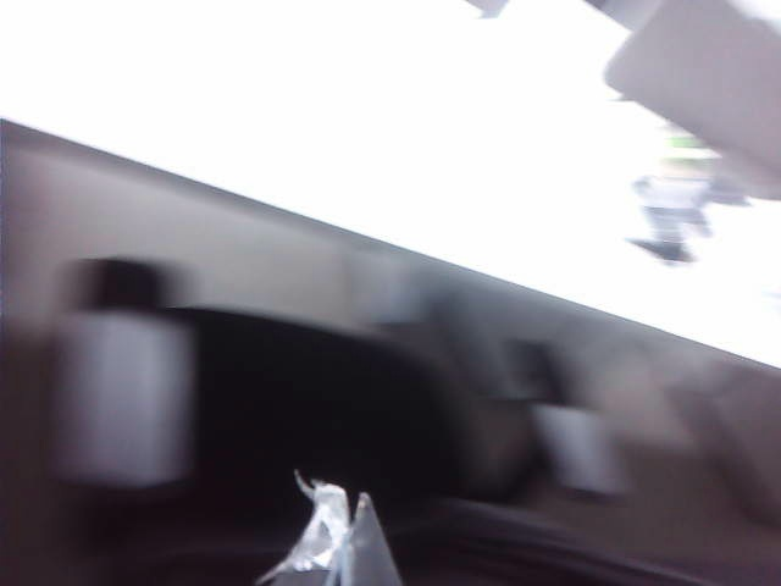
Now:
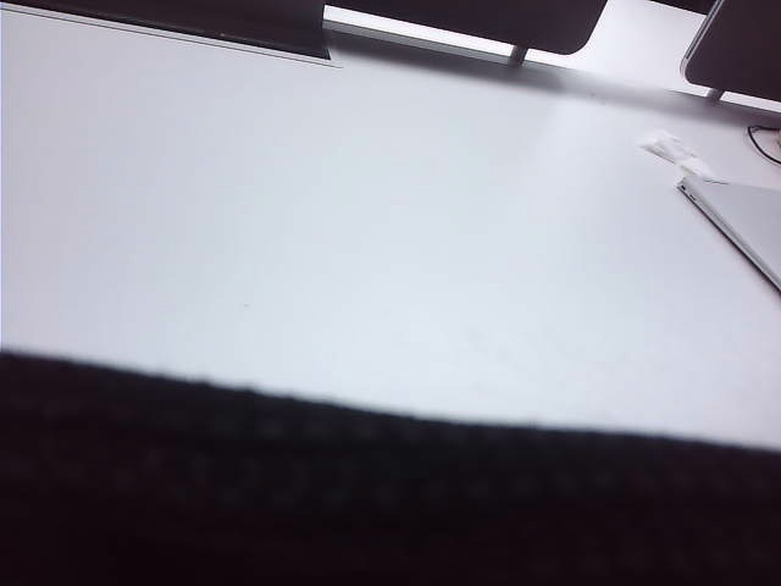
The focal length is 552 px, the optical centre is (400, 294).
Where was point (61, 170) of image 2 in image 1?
out of view
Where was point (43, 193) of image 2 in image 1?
out of view
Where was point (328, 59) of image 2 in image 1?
out of view
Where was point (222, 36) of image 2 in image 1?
out of view
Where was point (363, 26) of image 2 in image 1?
out of view
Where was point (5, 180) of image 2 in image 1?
out of view
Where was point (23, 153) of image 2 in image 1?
out of view
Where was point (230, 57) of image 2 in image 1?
out of view
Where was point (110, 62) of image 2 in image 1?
out of view
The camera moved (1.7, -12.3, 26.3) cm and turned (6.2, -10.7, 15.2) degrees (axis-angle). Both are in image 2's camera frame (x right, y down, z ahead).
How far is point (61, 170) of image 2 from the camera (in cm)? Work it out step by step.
Match in image 1: out of view, so can't triangulate
Estimated depth ≈ 43.3 cm
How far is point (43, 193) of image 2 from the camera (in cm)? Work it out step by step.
Match in image 1: out of view, so can't triangulate
Estimated depth ≈ 40.8 cm
